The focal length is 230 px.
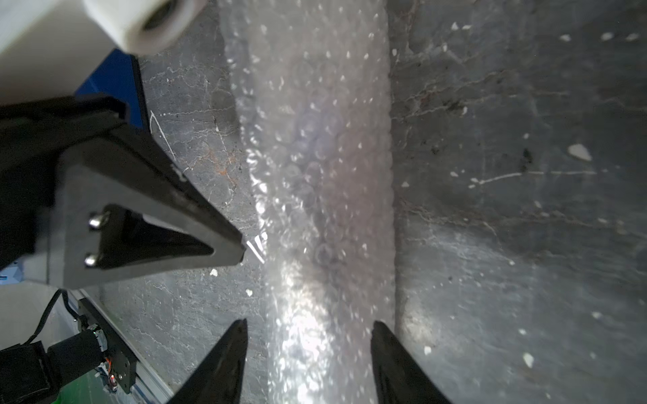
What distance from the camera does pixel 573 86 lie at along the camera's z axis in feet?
0.348

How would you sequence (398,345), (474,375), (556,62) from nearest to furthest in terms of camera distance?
(398,345) → (556,62) → (474,375)

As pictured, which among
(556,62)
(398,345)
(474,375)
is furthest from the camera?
(474,375)

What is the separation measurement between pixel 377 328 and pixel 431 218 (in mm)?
78

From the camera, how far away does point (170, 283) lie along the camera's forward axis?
11.57 inches

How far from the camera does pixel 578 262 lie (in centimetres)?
11.2

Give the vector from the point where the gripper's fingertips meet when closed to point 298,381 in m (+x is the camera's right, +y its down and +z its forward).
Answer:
(-0.008, 0.043, 0.031)

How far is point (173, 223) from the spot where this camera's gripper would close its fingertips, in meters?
0.078

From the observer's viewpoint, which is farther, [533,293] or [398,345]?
[533,293]

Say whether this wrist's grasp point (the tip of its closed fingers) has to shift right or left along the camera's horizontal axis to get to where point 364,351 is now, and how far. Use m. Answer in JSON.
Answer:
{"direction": "right", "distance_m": 0.029}

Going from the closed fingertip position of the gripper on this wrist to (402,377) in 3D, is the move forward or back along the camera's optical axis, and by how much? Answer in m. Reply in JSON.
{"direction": "back", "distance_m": 0.026}

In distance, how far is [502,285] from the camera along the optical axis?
12.7 centimetres

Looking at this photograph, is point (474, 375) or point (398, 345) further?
point (474, 375)

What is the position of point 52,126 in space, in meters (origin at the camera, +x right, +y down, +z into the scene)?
(-0.099, -0.027, 0.086)

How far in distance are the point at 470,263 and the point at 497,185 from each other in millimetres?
44

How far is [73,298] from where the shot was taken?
0.470m

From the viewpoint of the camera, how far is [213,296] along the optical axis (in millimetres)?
254

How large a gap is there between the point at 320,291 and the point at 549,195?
0.125 metres

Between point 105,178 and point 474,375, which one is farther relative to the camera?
point 474,375

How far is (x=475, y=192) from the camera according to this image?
0.128 m

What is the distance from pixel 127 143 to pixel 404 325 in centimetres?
18.8

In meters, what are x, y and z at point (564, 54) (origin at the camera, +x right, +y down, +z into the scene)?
(0.118, -0.065, 0.106)

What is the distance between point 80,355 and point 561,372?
1.969 ft

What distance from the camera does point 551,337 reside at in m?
0.119

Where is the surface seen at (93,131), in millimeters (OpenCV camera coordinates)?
(-91, -27, 94)

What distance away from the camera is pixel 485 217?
12.7 cm
